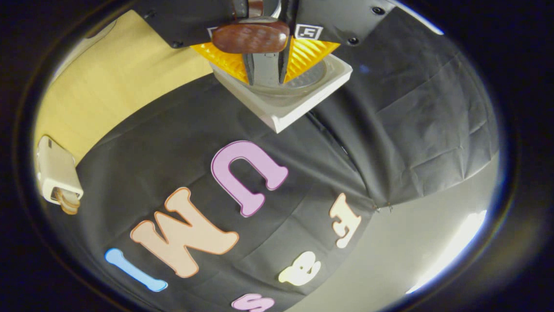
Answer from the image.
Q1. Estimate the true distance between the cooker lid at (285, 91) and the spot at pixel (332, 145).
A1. about 25.8 in

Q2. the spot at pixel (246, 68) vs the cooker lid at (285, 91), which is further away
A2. the cooker lid at (285, 91)

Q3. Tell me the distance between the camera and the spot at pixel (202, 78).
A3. about 23.8 in

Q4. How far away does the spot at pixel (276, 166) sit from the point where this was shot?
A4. about 26.9 in

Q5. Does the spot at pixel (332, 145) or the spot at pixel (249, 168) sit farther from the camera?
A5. the spot at pixel (332, 145)

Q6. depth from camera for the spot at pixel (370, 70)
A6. about 23.6 in

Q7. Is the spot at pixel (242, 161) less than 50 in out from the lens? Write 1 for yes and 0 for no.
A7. 1

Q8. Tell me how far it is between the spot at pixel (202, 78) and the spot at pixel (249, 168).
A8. about 21.3 in

